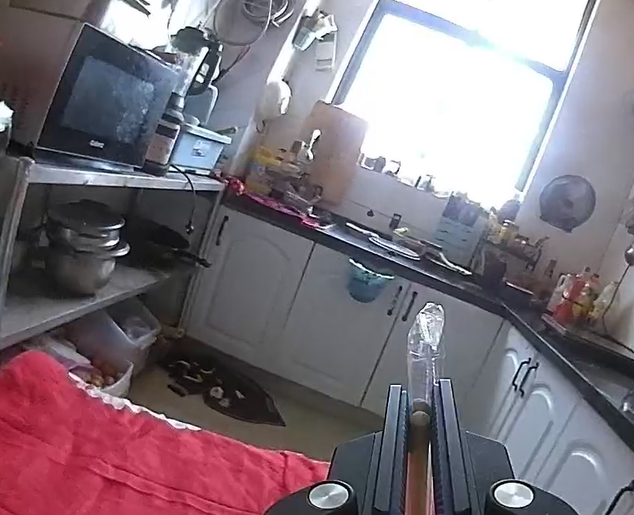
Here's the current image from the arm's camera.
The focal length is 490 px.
Where in the image do you see a red quilted cloth, and how far from the camera (in m)?
Answer:
<80, 495>, 0.40m
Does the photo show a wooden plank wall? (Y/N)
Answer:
N
